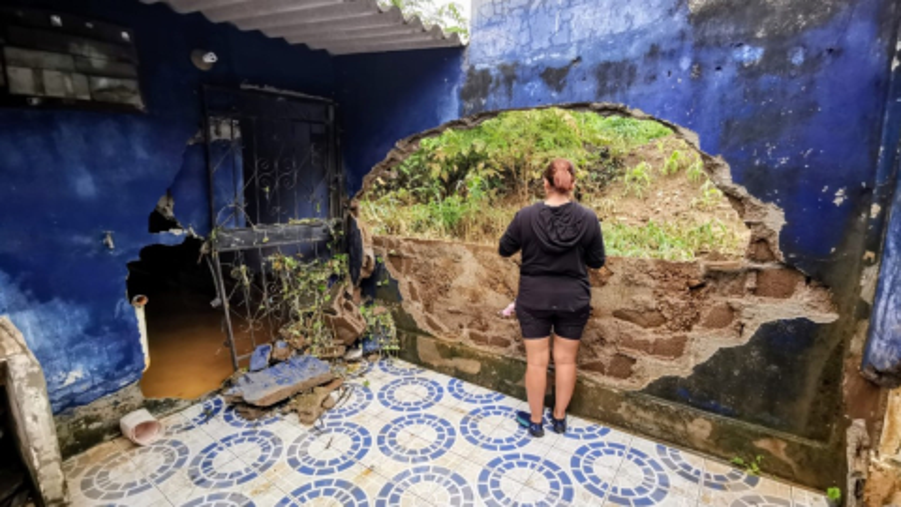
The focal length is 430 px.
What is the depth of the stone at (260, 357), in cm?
410.5
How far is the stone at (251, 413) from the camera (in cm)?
350.4
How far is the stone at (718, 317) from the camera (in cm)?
291.2
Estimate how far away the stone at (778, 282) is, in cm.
270.5
